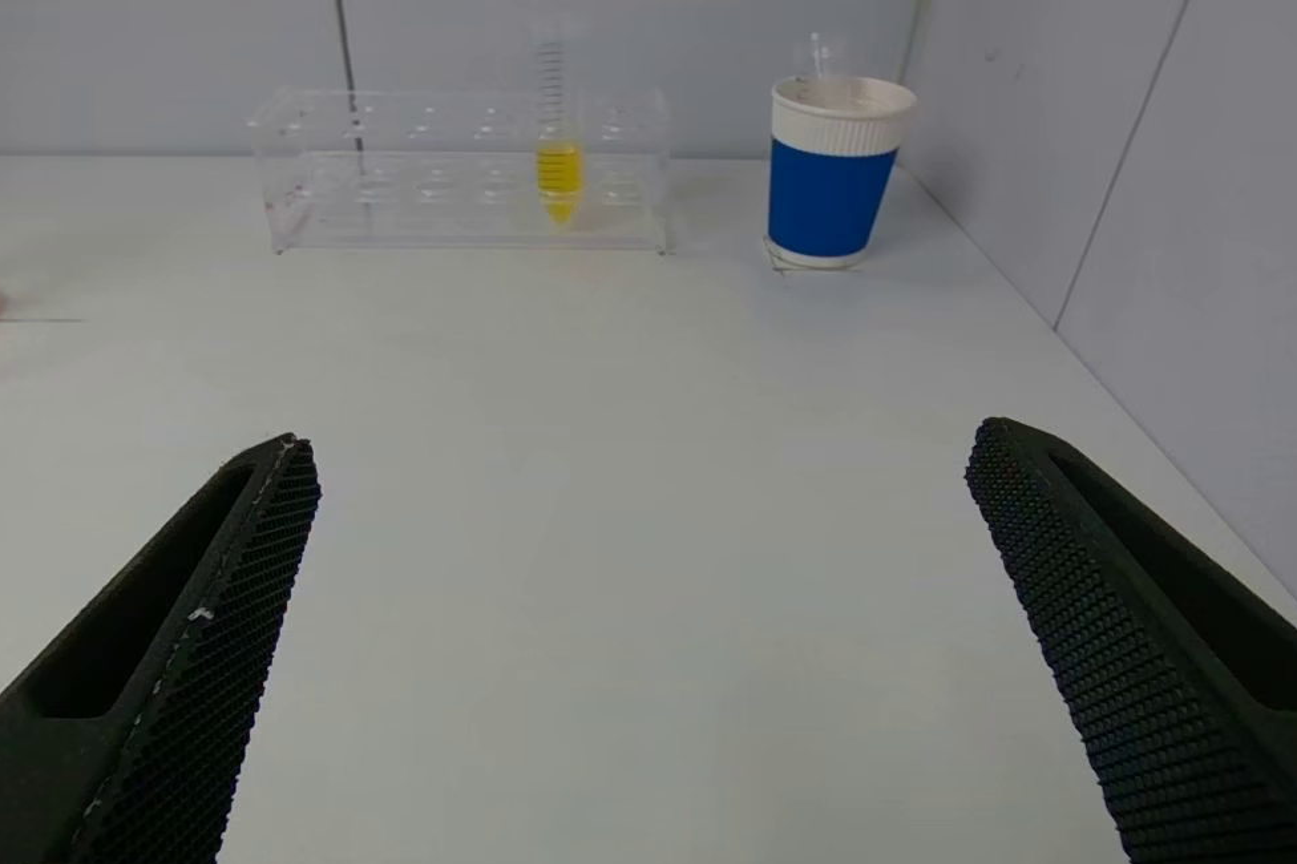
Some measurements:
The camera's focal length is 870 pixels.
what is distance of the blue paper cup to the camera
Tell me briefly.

Maybe 441 mm.

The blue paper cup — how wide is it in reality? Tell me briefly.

That'd be about 62 mm.

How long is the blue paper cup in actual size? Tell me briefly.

About 109 mm.

